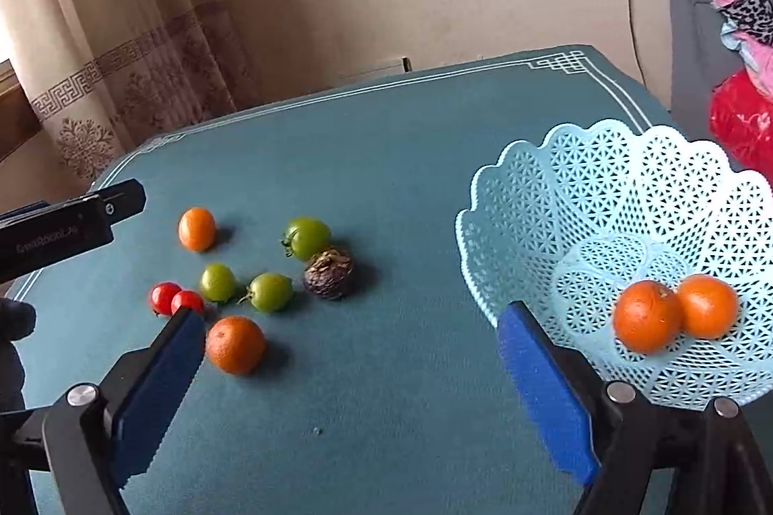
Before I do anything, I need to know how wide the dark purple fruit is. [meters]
0.035

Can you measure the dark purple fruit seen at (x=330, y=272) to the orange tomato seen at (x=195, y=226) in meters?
0.155

